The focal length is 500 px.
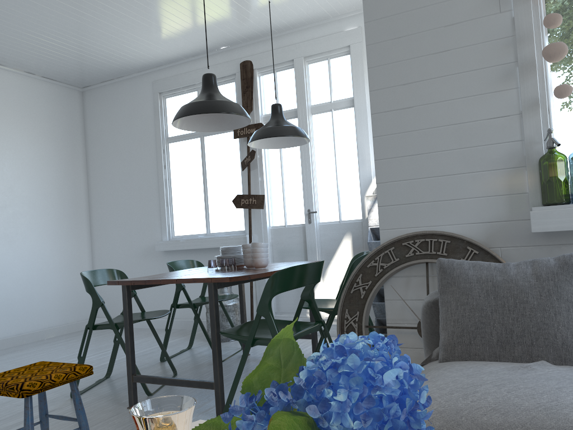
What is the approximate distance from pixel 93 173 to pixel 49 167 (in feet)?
2.21

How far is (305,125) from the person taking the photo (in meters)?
5.95

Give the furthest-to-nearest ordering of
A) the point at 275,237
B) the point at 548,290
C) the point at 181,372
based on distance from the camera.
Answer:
1. the point at 275,237
2. the point at 181,372
3. the point at 548,290

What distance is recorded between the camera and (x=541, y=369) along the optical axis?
6.60 ft

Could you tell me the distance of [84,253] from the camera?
7.51 m

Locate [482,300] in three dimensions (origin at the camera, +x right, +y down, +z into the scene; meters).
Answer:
(0.90, 0.35, 2.28)

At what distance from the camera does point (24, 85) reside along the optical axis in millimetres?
6823

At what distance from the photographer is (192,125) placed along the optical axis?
430 cm

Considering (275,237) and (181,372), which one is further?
(275,237)

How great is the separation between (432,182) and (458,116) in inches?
16.2

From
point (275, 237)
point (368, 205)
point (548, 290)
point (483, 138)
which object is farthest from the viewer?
point (275, 237)

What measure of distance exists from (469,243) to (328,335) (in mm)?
1121

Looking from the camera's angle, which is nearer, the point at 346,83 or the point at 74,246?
the point at 346,83

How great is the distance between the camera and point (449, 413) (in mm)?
1726

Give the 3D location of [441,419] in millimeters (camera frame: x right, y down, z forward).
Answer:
(533, 672, 1710)

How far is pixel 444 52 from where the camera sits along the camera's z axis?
2.96 meters

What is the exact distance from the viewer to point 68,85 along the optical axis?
7438 mm

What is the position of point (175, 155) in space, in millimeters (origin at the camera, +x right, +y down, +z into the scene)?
(-1555, -961, 6948)

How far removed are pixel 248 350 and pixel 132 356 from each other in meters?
1.13

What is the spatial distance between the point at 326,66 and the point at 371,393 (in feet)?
19.3

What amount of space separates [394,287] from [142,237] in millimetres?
4894

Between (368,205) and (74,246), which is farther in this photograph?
(74,246)

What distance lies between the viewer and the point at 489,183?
9.37 ft
